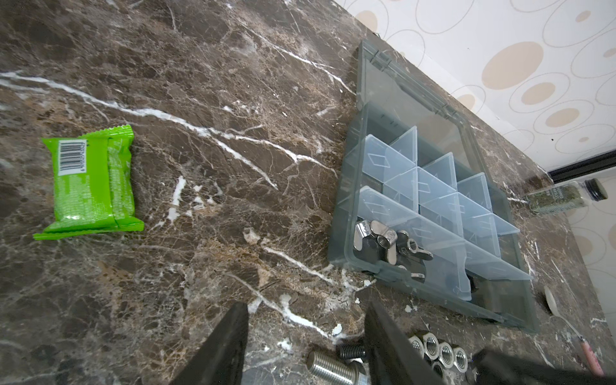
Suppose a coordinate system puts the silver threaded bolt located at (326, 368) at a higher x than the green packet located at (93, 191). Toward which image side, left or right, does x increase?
right

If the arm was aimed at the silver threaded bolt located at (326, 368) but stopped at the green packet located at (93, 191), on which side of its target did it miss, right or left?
left

